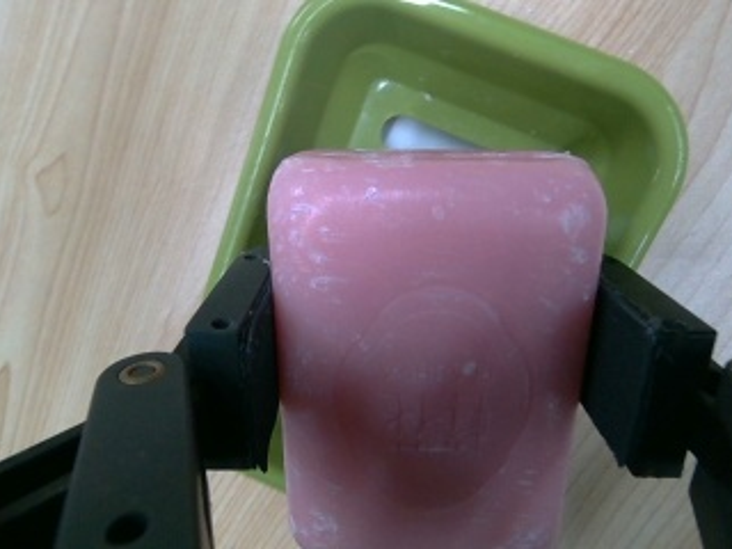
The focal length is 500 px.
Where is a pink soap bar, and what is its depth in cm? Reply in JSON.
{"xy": [435, 245], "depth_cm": 7.0}
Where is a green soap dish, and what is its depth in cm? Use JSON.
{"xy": [435, 62], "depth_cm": 12.6}
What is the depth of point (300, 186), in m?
0.070
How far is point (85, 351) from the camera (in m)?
0.176
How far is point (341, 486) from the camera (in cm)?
8.0
